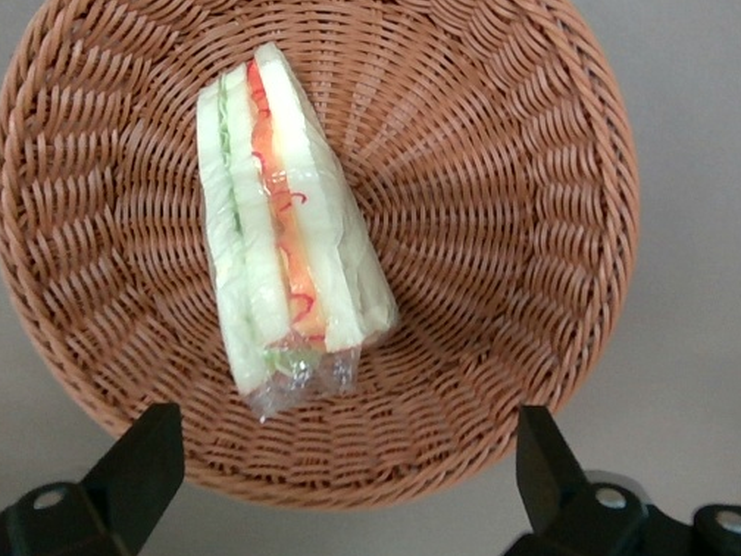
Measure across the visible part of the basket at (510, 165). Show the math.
Real size ≈ 28.8 cm
Edge pixels: (28, 28), (602, 352)
Apparent size = √((602 - 28)² + (352 - 28)²) = 659 px
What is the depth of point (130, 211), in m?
0.300
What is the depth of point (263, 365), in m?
0.191
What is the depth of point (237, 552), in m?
0.365
